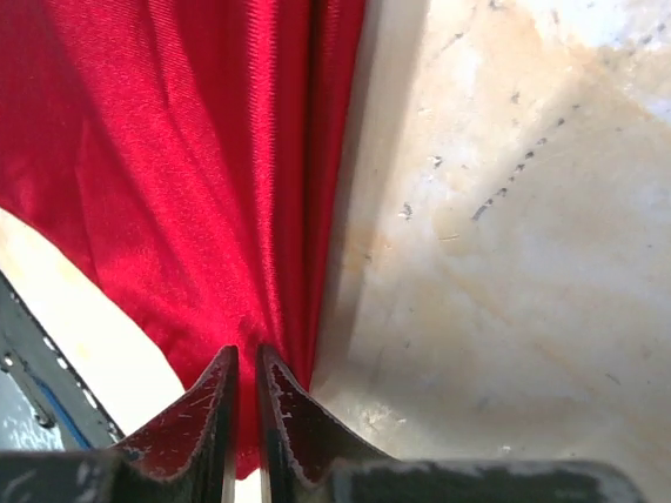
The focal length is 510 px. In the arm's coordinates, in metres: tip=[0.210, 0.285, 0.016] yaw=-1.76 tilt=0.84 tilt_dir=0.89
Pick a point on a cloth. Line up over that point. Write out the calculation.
Cloth: pixel (153, 108)
Spot straight below the gripper: (252, 353)
Error right in the image ≈ -0.039 m
Error up in the image ≈ 0.064 m
Image right, in the arm's axes = (cos(yaw), sin(yaw)) = (cos(-1.76), sin(-1.76)) = (-0.188, -0.982)
Image up, in the arm's axes = (-sin(yaw), cos(yaw)) = (0.982, -0.188)
Move = error right * image right + error up * image up = -0.039 * (-0.188, -0.982) + 0.064 * (0.982, -0.188) = (0.070, 0.026) m
Target = tip + move = (0.210, 0.285) + (0.070, 0.026) = (0.280, 0.311) m
Length of the move = sqrt(0.070^2 + 0.026^2) = 0.075 m
Lined up already (within 0.02 m)? 0.075 >= 0.02, so no
